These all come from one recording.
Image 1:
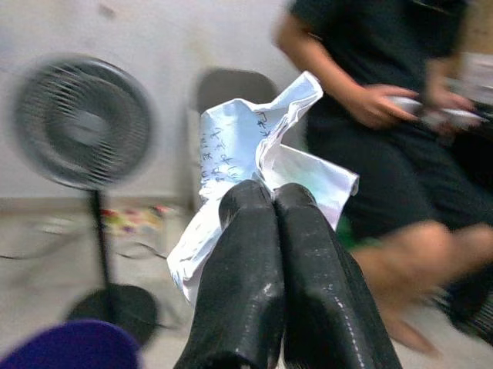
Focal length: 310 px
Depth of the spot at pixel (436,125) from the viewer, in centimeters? ~87.2 centimetres
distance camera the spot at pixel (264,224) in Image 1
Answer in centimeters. ~6.9 centimetres
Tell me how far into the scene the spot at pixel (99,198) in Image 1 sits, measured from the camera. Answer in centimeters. ~75.1 centimetres
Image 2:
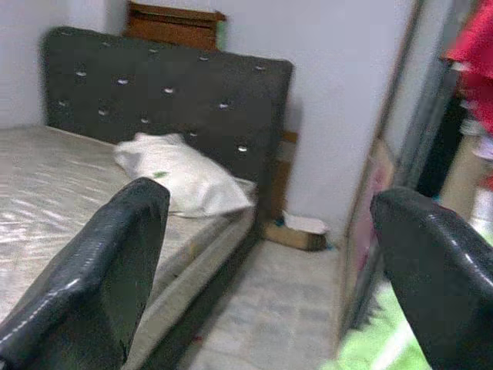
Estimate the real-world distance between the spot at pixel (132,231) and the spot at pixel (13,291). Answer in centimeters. ~60.8 centimetres
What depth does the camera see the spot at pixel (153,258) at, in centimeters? ~8.8 centimetres
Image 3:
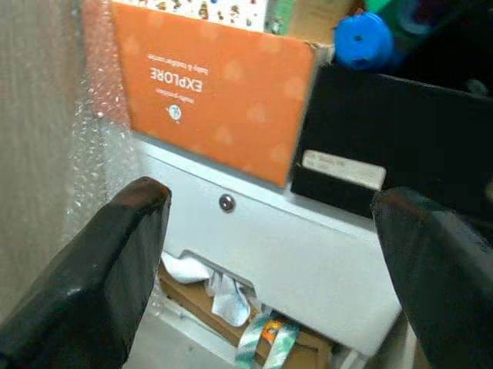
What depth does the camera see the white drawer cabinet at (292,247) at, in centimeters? ~36.6 centimetres
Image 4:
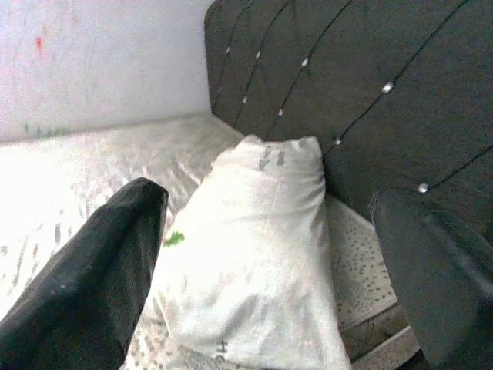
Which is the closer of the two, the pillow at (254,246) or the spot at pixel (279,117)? The pillow at (254,246)
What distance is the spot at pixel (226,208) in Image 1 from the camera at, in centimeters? ~9.1 centimetres
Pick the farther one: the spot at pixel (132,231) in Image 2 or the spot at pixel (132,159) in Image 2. The spot at pixel (132,159) in Image 2
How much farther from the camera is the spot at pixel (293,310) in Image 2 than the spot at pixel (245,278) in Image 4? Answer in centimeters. 60.6 centimetres
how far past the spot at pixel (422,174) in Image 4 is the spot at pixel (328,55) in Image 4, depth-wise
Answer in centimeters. ~15.3 centimetres
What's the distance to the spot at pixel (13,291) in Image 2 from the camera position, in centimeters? ~52.5 centimetres
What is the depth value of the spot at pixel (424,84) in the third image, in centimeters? ~22.6 centimetres
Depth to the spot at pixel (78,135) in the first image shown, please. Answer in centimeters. ~59.3 centimetres
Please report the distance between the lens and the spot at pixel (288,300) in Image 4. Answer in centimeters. ~46.9 centimetres
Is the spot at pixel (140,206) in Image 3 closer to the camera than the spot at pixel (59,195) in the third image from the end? Yes
